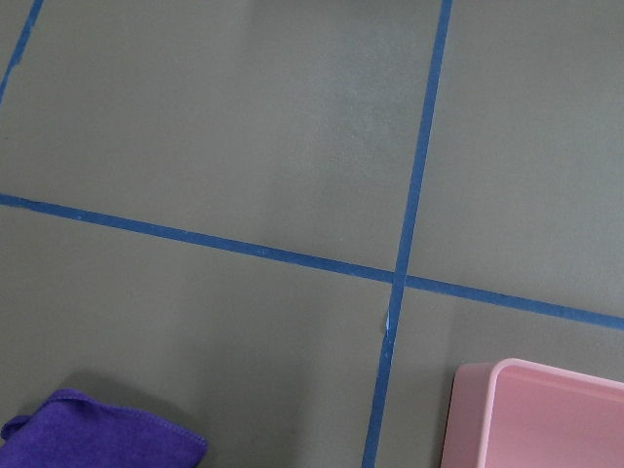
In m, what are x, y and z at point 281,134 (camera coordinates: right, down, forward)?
(-0.029, -0.091, 0.415)

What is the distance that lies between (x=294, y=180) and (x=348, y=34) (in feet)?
0.513

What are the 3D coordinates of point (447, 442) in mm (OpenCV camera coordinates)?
(103, 161, 346)

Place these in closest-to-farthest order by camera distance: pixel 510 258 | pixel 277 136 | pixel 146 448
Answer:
pixel 146 448
pixel 510 258
pixel 277 136

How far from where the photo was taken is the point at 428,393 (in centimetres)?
36.5

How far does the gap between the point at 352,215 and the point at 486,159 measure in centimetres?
13.2

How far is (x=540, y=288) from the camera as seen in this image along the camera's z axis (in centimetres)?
38.2

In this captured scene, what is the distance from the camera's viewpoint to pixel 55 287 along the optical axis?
38.9 cm

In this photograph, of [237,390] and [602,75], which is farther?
[602,75]

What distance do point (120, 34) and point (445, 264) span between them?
378mm

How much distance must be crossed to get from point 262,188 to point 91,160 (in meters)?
0.160

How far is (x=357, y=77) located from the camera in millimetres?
426

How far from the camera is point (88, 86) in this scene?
1.405 ft

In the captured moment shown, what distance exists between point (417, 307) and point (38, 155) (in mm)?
368

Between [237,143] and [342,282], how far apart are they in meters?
0.159

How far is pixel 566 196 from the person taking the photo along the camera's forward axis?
398mm

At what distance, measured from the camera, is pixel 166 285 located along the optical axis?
0.388 meters

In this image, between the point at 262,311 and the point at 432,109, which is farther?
the point at 432,109

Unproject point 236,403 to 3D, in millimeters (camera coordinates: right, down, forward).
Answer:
(-62, 139, 367)

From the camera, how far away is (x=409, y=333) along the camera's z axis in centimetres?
37.5

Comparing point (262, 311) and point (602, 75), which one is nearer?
point (262, 311)

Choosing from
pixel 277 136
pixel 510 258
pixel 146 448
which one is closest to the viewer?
pixel 146 448

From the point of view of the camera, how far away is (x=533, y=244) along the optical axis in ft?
1.278
